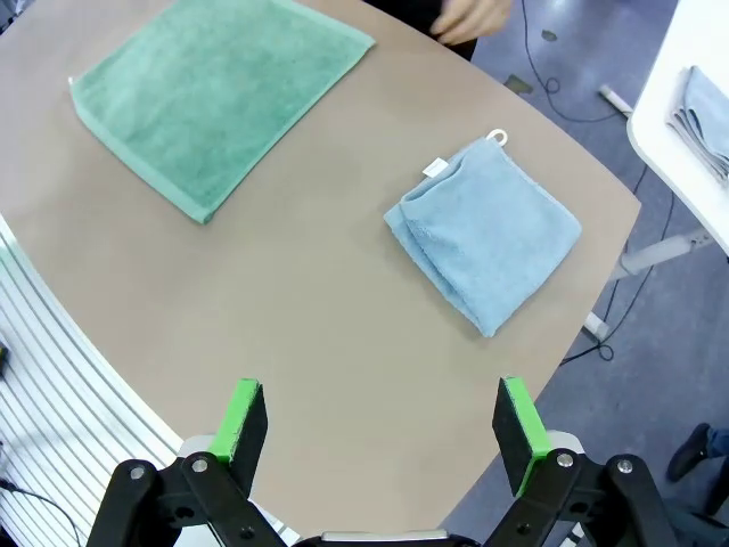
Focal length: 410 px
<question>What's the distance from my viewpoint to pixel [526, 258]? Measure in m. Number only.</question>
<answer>0.44</answer>
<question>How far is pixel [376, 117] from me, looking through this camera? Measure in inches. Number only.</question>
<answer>19</answer>
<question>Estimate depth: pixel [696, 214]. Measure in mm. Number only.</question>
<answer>512</answer>
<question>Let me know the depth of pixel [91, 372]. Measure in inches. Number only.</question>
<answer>21</answer>
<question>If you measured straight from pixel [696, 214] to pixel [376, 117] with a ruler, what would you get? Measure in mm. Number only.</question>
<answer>535</answer>
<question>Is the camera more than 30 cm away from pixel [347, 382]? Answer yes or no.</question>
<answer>Yes.</answer>
